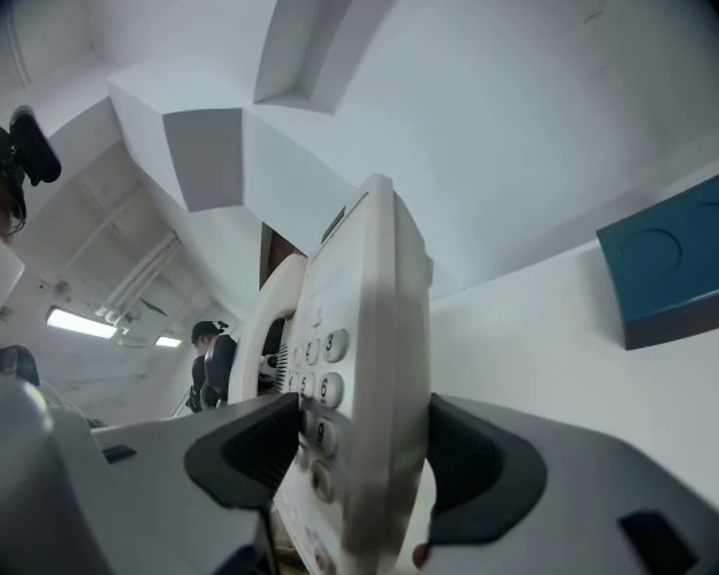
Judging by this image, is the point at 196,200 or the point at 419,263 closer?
the point at 419,263

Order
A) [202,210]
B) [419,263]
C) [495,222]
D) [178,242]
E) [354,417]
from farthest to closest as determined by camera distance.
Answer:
[178,242], [202,210], [495,222], [419,263], [354,417]

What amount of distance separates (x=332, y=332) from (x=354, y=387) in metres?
0.029

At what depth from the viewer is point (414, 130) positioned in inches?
16.70

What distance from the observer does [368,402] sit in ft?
0.198

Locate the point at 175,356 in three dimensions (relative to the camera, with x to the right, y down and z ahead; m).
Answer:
(-3.925, 1.445, 3.273)

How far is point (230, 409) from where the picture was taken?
0.198ft

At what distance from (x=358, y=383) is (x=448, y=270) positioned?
461 mm

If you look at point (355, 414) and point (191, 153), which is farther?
point (191, 153)

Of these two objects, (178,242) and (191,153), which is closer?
(191,153)

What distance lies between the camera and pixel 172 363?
10.508 ft

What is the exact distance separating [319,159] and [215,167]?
36.3cm

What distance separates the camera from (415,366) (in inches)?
3.00

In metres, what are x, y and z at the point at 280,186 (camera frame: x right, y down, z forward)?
(-0.225, -0.293, 0.527)

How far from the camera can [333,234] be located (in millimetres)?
114

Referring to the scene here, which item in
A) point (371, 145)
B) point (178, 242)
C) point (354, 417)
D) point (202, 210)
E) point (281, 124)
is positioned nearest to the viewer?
point (354, 417)

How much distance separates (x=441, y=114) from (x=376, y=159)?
0.631 ft

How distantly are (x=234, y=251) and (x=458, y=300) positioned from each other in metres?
1.468

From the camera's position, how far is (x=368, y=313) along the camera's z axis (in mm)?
74

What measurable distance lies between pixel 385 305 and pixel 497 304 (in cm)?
38.7

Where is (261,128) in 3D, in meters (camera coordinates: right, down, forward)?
(-0.236, -0.393, 0.397)

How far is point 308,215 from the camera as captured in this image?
0.570m

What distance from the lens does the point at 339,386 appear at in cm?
6.9
